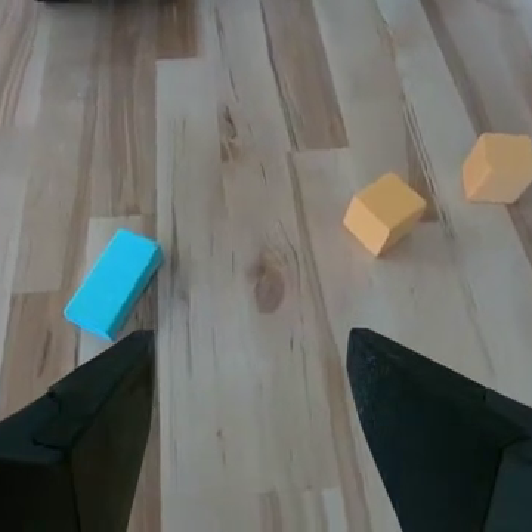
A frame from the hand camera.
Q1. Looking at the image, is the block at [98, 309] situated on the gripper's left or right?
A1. Left.

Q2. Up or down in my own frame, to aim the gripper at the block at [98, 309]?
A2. Down.

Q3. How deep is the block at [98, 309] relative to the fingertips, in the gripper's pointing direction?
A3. 141 millimetres.

